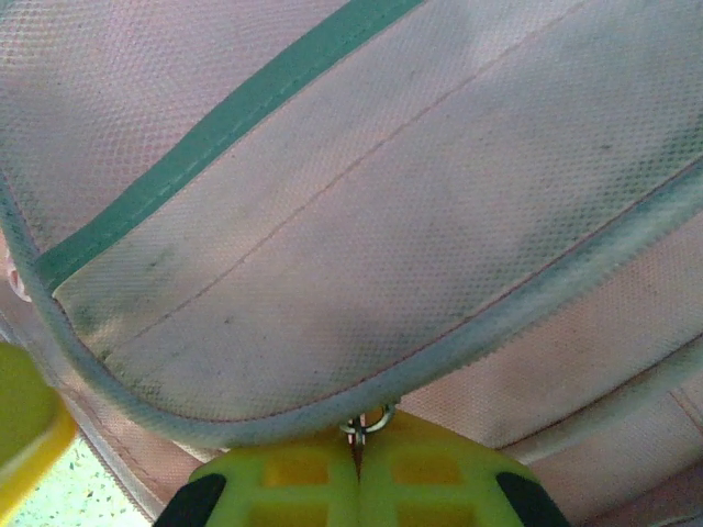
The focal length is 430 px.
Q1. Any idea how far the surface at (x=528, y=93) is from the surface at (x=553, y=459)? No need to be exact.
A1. approximately 0.09m

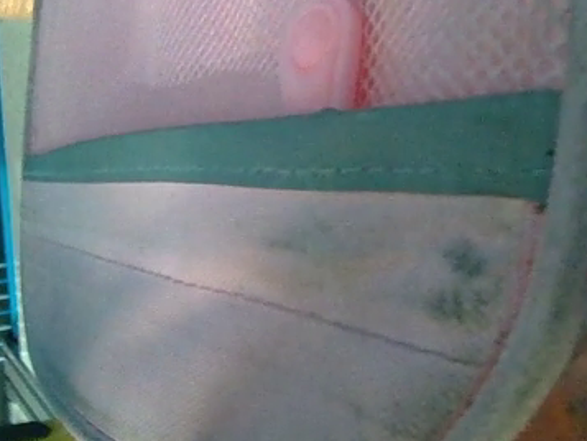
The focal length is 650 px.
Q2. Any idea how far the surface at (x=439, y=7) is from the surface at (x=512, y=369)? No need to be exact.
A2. approximately 0.04m

